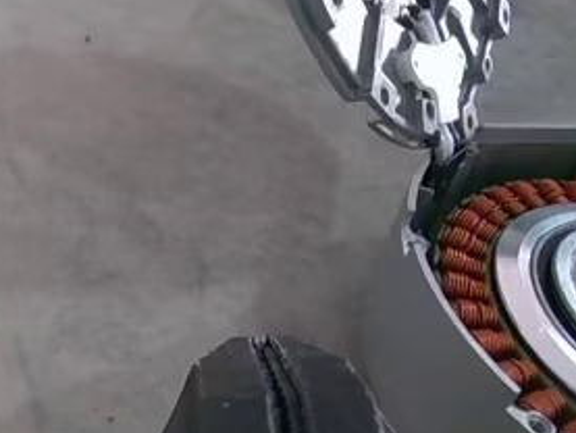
[request] If I'm looking through this camera, how far away is the surface at (431, 292)? (Unit: inches) Tell me briefly.
[reply] Depth: 4.4 inches.
[request] Which would the camera see as farther away: the surface at (435, 205) or the surface at (250, 73)? Answer in a sentence.
[reply] My answer is the surface at (250, 73).
[request] Measure how far the surface at (431, 292) and the surface at (435, 205) are from each other. (Unit: inches) Answer in a sentence.
[reply] They're about 1.5 inches apart.
